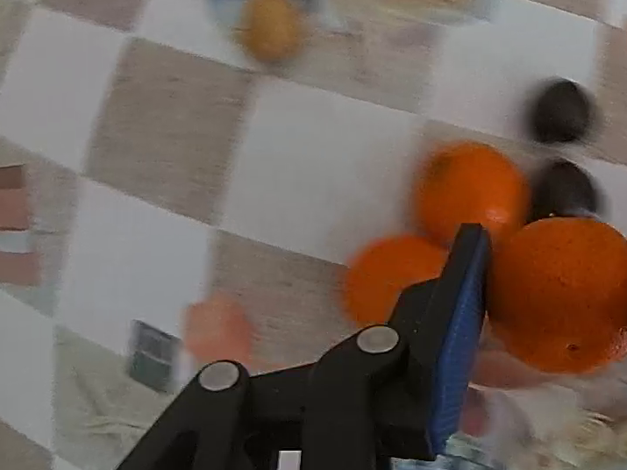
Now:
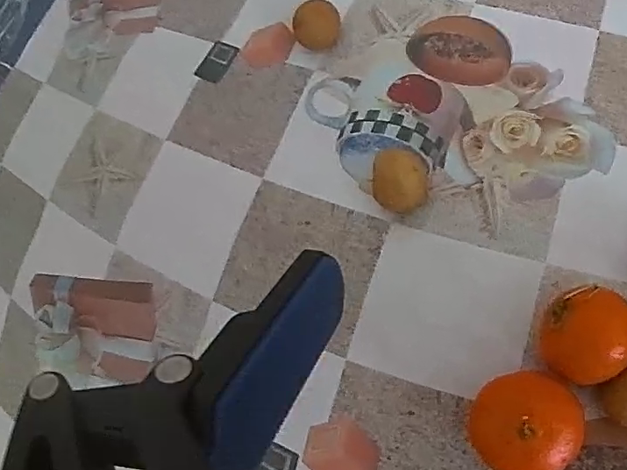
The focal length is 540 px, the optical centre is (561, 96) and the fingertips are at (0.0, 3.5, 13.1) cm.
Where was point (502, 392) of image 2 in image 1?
[378, 259]
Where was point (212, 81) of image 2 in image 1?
out of view
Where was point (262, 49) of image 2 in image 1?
out of view
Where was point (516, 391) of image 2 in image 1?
[392, 258]
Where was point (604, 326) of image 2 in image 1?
[483, 187]
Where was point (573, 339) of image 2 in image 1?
[450, 200]
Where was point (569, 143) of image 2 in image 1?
out of view
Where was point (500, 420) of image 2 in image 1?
[378, 290]
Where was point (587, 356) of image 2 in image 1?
[466, 219]
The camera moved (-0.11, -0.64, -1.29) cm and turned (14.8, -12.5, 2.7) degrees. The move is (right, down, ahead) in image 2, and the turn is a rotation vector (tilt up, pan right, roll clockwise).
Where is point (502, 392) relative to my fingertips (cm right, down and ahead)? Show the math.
In image 1: (378, 259)
Lens distortion: too large to triangulate
Estimated depth ≈ 15.7 cm
Right of the camera ≈ -2.0 cm
Down from the camera ≈ 9.7 cm
From the fingertips = (right, down, depth) - fingertips = (-2.0, 9.7, 15.7) - (0.0, 3.5, 13.1) = (-2.0, 6.2, 2.6) cm
Is that point where the fingertips would close? no
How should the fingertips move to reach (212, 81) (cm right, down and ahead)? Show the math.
In image 1: out of view, so can't triangulate
Estimated depth ≈ 23.7 cm
Right of the camera ≈ -18.1 cm
Down from the camera ≈ -0.8 cm
From the fingertips = (right, down, depth) - fingertips = (-18.1, -0.8, 23.7) - (0.0, 3.5, 13.1) = (-18.1, -4.3, 10.6) cm
Is that point where the fingertips would close? no
